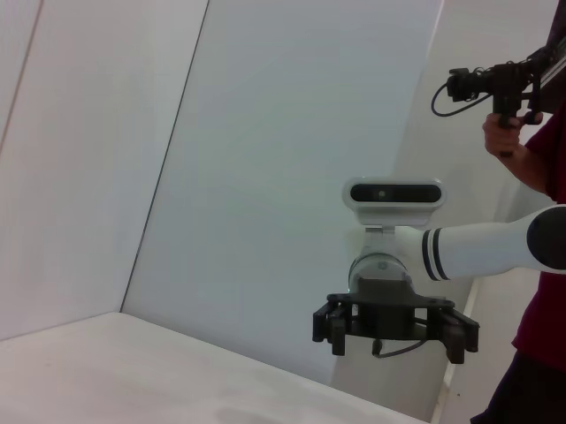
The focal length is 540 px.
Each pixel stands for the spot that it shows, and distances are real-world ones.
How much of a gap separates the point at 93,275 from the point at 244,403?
329mm

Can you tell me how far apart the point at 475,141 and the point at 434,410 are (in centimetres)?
96.6

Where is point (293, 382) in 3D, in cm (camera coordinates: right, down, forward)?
(2.5, 27.1, 86.8)

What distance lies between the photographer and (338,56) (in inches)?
37.11

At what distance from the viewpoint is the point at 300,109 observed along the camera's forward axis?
3.121ft

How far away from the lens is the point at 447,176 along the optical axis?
1.95 m

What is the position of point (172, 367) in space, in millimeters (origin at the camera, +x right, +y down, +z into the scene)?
(-153, 222, 786)

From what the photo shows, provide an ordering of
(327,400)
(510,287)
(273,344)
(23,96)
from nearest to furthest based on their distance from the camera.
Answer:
(23,96) < (327,400) < (273,344) < (510,287)

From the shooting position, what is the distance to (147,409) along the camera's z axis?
0.64 meters

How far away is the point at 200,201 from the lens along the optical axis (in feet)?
3.20

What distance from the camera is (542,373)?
0.99 meters

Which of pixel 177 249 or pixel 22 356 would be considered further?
pixel 177 249

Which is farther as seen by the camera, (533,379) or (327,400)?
(533,379)

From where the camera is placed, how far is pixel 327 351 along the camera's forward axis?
937 millimetres

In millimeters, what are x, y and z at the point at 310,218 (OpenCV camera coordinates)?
(59, 7, 948)

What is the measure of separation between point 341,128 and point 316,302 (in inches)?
12.15

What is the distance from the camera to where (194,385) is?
2.432 ft

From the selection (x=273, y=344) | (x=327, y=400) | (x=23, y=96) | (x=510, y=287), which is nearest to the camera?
(x=23, y=96)

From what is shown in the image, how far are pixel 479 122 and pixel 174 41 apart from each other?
1.35 metres

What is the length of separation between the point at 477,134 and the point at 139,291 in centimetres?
141.0

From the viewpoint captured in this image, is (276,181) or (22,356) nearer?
(22,356)

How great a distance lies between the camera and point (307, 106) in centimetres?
95.0

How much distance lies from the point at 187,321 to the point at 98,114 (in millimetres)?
409
